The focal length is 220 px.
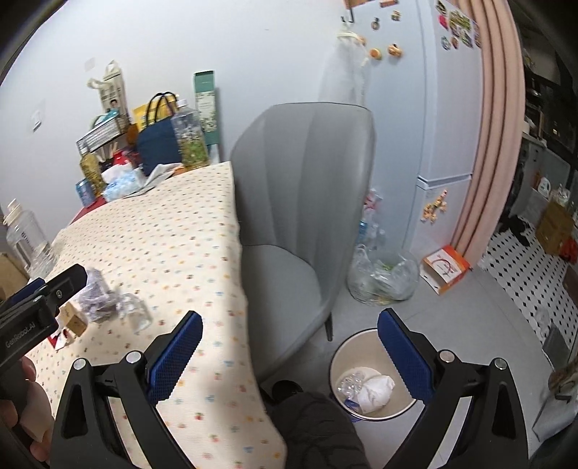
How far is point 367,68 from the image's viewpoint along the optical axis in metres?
0.714

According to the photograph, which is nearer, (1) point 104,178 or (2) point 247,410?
(2) point 247,410

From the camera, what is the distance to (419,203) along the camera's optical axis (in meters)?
0.827

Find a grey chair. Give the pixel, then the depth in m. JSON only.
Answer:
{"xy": [300, 202], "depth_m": 0.624}

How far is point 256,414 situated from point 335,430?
0.166m

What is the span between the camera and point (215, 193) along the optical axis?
0.460 m

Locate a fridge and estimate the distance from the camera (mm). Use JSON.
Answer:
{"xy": [444, 126], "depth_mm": 601}

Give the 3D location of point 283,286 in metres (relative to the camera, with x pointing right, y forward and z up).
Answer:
(-0.016, 0.624, -0.111)

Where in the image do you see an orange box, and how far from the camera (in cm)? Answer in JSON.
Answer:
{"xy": [446, 267], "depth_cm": 99.5}

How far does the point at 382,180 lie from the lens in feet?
3.354

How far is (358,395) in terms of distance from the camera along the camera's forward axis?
1.845 feet

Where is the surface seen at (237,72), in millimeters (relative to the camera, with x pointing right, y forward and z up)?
(-236, 763, 802)

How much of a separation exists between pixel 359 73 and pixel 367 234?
799mm

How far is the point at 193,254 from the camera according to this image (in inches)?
11.96

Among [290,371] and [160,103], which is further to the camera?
[290,371]

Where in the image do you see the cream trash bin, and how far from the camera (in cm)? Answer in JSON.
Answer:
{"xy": [372, 388], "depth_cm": 56.7}

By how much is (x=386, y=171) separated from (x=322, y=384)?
100.6 centimetres

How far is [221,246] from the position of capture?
317 mm

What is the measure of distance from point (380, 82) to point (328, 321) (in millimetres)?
1046

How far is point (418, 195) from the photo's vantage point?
2.675 ft

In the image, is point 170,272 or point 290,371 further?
point 290,371

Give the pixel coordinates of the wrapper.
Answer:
(98, 296)
